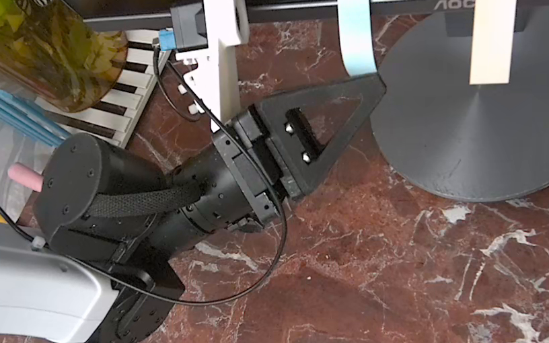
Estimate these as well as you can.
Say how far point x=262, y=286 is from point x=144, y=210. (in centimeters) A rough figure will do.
19 cm
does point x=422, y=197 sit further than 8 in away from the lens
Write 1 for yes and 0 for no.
1
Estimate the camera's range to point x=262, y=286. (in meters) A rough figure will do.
0.45 m
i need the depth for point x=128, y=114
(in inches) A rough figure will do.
23 in
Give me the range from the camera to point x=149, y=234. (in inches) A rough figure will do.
13 in
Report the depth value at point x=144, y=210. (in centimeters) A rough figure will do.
29 cm
